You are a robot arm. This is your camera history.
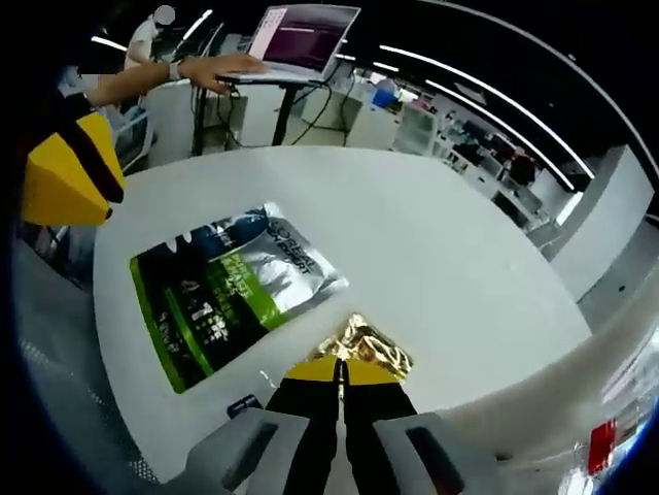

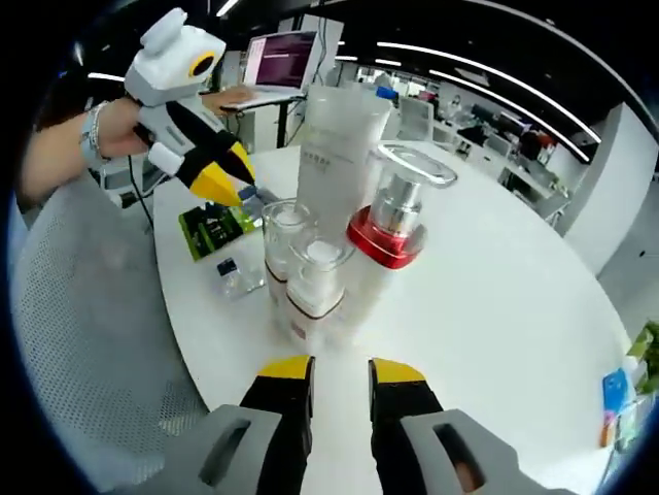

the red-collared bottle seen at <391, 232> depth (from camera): 10.1 centimeters
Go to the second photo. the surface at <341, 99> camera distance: 9.5 centimeters
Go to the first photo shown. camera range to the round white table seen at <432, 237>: 30.9 centimeters
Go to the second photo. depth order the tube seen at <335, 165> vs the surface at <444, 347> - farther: The surface at <444, 347>
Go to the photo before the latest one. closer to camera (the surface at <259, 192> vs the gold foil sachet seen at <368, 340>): The gold foil sachet seen at <368, 340>
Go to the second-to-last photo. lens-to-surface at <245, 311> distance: 13.8 centimeters
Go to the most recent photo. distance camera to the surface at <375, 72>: 341.7 centimeters
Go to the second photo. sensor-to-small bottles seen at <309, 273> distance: 10.5 centimeters
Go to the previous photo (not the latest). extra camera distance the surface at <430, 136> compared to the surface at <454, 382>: 132.5 centimeters
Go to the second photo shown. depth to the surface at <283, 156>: 46.7 centimeters
